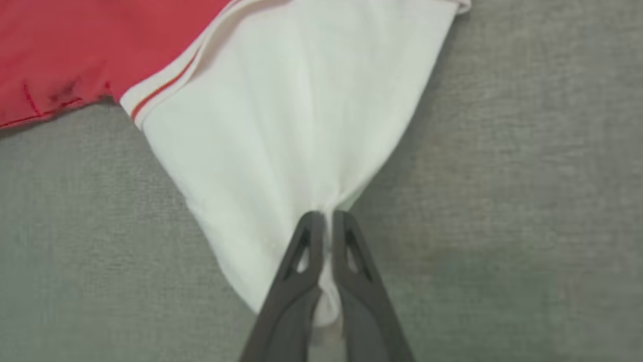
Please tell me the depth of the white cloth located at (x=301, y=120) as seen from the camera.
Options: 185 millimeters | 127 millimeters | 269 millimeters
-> 127 millimeters
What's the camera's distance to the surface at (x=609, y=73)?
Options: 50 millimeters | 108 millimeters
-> 108 millimeters
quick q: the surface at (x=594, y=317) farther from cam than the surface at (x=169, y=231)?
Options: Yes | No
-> No
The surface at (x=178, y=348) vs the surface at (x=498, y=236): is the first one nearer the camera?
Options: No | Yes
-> No
